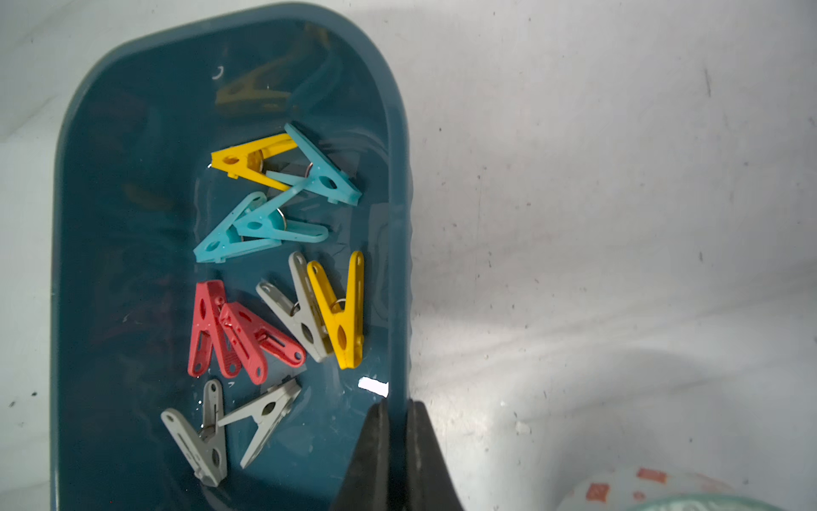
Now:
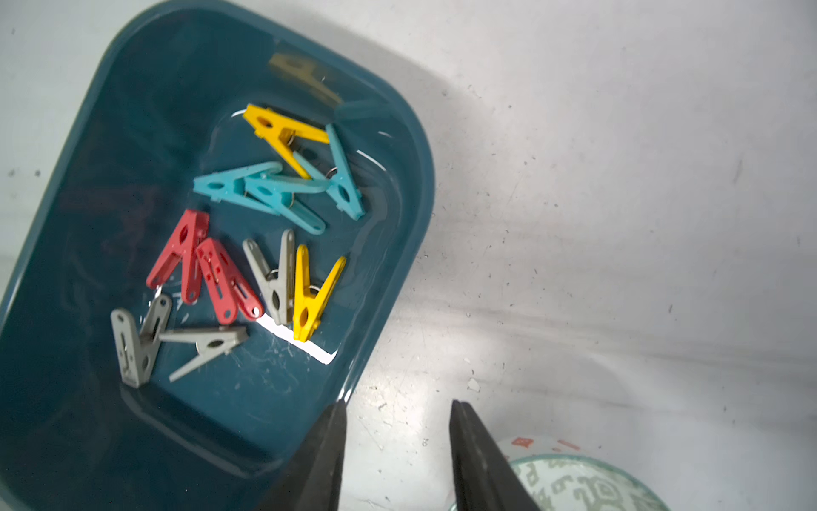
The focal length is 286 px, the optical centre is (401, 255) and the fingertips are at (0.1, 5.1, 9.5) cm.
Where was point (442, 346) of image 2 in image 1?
[472, 400]
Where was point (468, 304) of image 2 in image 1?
[481, 345]
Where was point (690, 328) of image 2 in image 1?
[732, 268]
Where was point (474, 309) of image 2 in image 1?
[489, 348]
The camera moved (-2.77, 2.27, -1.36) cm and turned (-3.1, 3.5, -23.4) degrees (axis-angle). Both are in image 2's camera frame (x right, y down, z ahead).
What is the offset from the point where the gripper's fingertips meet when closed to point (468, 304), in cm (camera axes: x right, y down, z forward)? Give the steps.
Match in image 1: (481, 345)
Lens distortion: small
With the camera's turn undone = (481, 345) rotated by (3.1, -3.5, 23.4) degrees = (424, 348)
Parallax in x = 424 - 468 = -44 px
Pixels from centre = 424 - 401 = 23 px
Depth = (focal length * move right - pixels from centre * move ahead) / parallax = (286 * (-2.77) - 23 * (-1.36)) / (-44) = (-792.22 - (-31.28)) / (-44) = -760.94 / (-44) = 17.3 cm
Right of the camera: about 4.1 cm
Down from the camera: about 2.8 cm
From the fingertips = (right, down, depth) - fingertips = (4.1, 2.8, 17.3) - (0.1, 5.1, 9.5) = (4.0, -2.3, 7.8) cm
If I closed now, would that point be between the fingertips? no
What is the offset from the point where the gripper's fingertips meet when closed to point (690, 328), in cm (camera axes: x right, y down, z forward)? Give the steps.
Match in image 1: (732, 268)
Lens distortion: small, but non-square pixels can throw off triangulation
Estimated depth: about 17.4 cm
Right of the camera: about 17.7 cm
Down from the camera: about 4.2 cm
From the fingertips = (right, down, depth) - fingertips = (17.7, 4.2, 17.4) - (0.1, 5.1, 9.5) = (17.6, -0.9, 7.9) cm
If I closed now, would that point be between the fingertips? no
